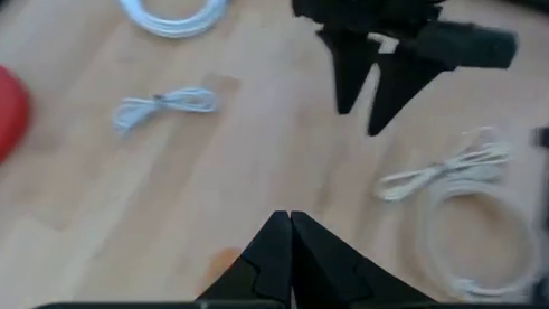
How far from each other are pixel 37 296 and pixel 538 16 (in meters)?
0.72

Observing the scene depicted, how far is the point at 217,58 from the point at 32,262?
1.030 feet

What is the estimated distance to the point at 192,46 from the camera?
473 mm

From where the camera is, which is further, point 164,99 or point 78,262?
point 164,99

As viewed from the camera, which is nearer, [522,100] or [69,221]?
[69,221]

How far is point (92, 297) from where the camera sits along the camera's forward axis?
34.6 centimetres

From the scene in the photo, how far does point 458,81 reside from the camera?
0.48 meters

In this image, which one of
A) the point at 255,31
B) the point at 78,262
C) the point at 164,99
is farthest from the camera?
the point at 255,31

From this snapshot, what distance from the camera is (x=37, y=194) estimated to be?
380 mm

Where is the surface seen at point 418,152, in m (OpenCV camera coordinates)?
(0.169, -0.002, 0.437)

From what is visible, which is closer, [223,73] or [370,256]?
[370,256]

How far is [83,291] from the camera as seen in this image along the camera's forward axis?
34.7 cm

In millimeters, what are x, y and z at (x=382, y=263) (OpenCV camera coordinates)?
(113, 114, 383)

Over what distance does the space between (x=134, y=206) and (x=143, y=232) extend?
31mm

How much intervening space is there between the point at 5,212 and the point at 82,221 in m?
0.09

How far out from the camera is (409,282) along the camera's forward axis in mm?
378

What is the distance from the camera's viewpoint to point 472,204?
1.371 ft

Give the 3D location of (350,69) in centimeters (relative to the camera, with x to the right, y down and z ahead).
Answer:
(6.6, -7.3, 32.1)

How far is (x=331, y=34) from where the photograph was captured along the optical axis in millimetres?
302

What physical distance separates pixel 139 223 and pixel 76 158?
0.359ft

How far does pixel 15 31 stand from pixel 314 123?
415mm

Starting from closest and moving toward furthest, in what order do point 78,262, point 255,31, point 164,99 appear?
1. point 78,262
2. point 164,99
3. point 255,31

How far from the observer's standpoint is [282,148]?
1.398ft
